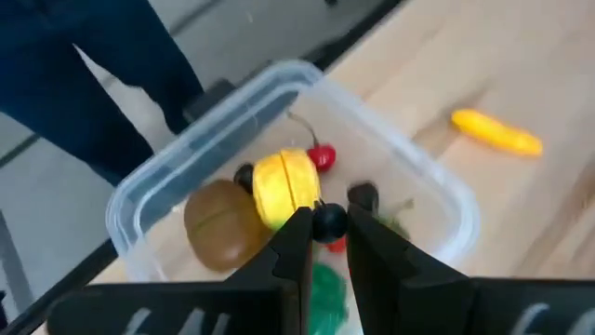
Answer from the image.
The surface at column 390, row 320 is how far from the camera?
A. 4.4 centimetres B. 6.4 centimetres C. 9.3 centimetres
B.
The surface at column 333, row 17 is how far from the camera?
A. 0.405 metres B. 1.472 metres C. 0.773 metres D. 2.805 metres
B.
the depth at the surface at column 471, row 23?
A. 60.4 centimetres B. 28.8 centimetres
B.
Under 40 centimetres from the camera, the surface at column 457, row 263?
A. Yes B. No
A.
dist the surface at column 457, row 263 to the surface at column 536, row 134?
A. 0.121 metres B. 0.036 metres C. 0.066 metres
A.
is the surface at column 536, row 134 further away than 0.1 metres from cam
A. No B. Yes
B.
